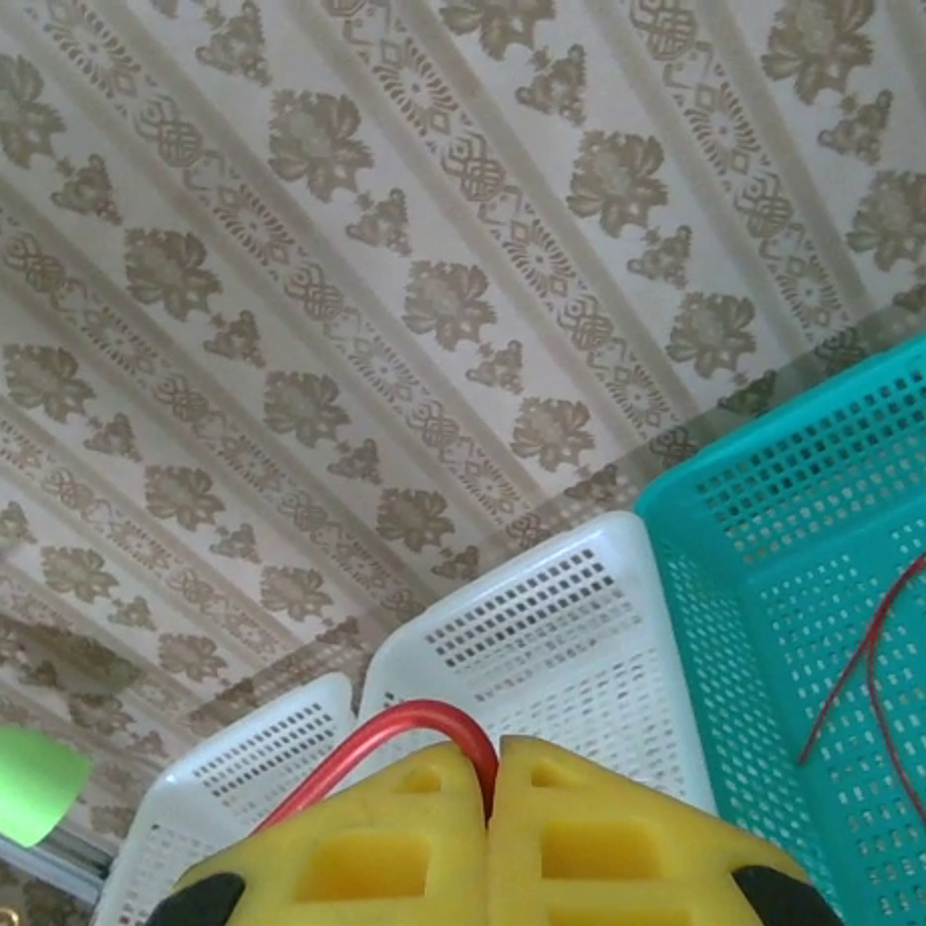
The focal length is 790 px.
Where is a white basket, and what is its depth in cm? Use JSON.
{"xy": [210, 800], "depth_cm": 75.1}
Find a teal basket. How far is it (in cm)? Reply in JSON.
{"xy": [790, 524], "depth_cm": 57.9}
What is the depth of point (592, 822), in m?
0.071
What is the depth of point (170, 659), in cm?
76.7
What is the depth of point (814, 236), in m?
0.534
